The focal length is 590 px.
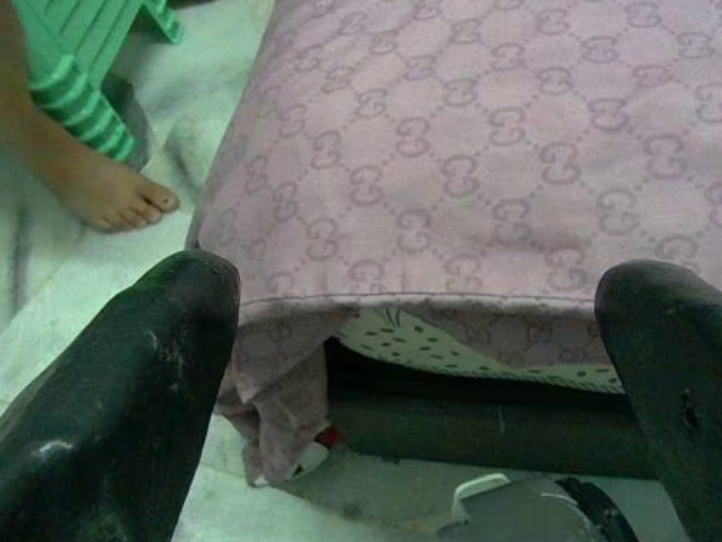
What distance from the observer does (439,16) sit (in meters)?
0.231

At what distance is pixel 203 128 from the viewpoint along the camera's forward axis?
0.851 meters

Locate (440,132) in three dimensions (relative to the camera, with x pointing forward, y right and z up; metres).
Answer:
(0.202, 0.028, 0.048)

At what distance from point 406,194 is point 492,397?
0.778 ft

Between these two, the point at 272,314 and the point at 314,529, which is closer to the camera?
the point at 272,314

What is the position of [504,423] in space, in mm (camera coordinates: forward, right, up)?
(403, 100, -106)

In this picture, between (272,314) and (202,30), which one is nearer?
(272,314)

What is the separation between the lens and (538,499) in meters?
0.251

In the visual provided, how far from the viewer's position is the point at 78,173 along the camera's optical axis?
2.487 ft

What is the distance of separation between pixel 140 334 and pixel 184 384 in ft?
0.034

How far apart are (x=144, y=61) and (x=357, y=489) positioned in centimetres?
74.7

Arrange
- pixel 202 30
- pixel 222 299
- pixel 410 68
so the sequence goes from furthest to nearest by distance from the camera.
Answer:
pixel 202 30 → pixel 410 68 → pixel 222 299

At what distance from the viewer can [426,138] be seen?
0.202m

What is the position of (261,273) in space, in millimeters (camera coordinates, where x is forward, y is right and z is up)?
(222, -37, -1)

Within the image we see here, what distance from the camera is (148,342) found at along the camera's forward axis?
68 millimetres

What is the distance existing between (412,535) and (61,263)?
58.3 cm

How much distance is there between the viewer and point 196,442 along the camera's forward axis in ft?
0.273

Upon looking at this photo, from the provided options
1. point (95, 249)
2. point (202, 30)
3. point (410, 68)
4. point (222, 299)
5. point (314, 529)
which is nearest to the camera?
point (222, 299)

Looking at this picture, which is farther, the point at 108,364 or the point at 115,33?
the point at 115,33

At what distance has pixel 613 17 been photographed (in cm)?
21.6

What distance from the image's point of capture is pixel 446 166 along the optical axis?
19.7cm

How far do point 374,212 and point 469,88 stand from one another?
0.188 feet
